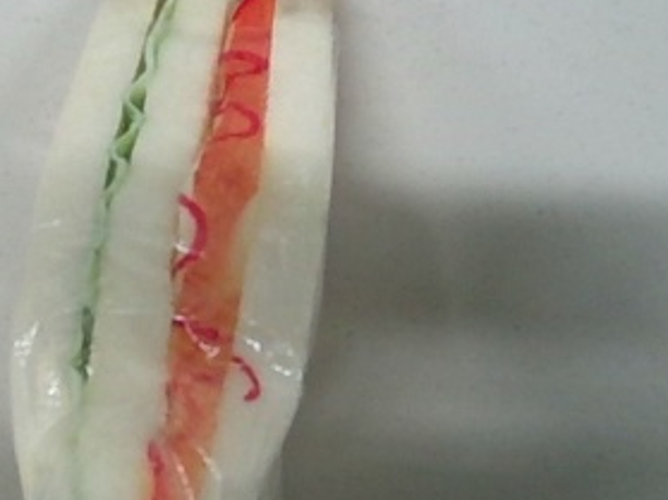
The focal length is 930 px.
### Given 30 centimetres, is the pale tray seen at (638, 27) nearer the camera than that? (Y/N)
Y.

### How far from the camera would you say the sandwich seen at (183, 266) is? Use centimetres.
Roughly 14.3 centimetres from the viewpoint.

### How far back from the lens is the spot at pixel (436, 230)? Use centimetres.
20.6 centimetres from the camera.

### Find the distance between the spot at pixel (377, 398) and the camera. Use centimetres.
Depth: 21.5 centimetres.

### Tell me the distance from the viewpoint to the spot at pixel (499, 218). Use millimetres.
Estimated at 206 millimetres.

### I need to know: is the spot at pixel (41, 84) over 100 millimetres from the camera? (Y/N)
Y.

